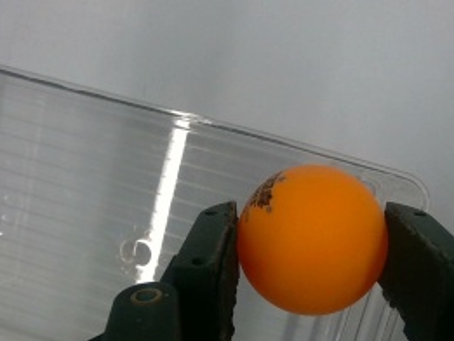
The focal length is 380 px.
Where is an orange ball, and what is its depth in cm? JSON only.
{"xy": [312, 239], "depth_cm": 7.8}
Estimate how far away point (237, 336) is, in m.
0.23
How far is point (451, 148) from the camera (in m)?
0.20
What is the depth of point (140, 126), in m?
0.22
